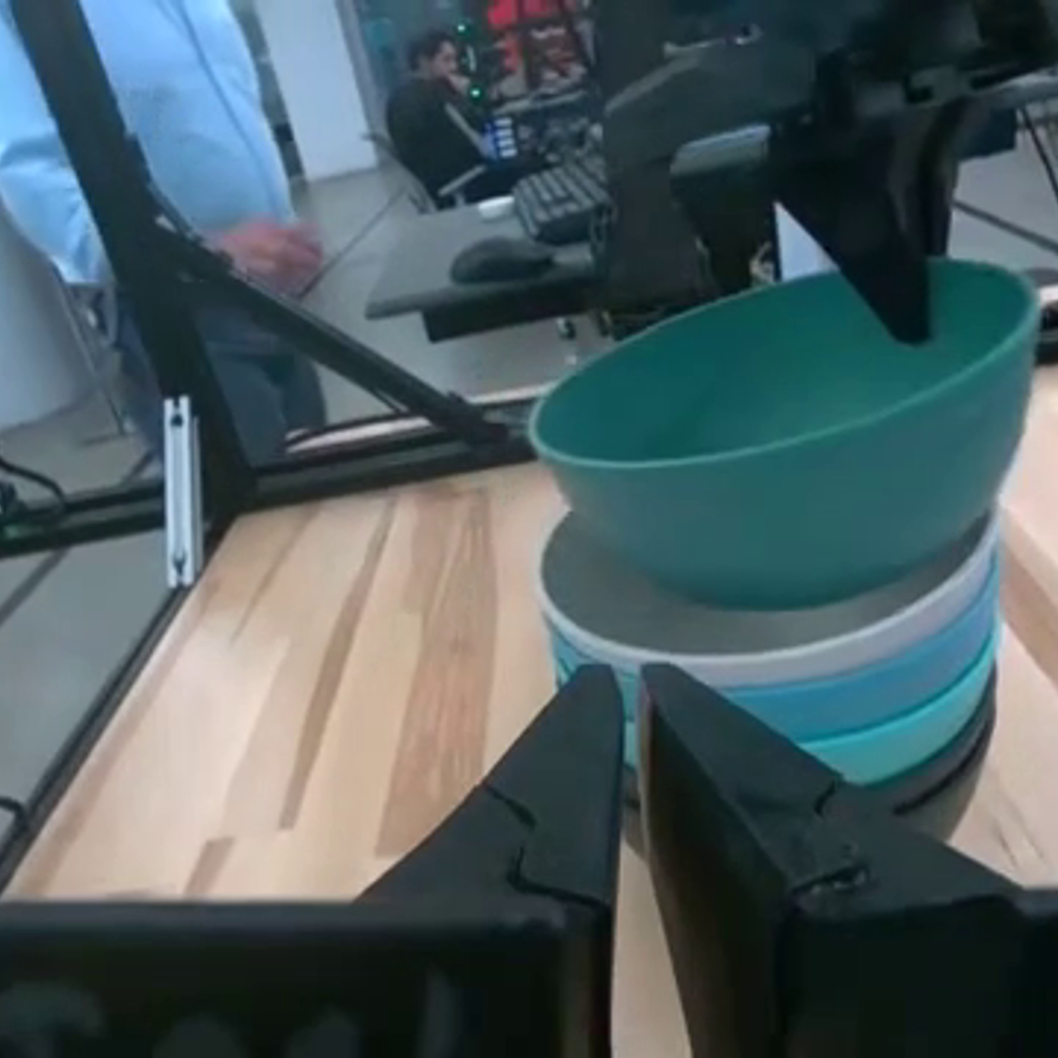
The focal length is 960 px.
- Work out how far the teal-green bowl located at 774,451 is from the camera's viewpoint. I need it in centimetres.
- 22.5 centimetres
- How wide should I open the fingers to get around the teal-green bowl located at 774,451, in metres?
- 0.122 metres
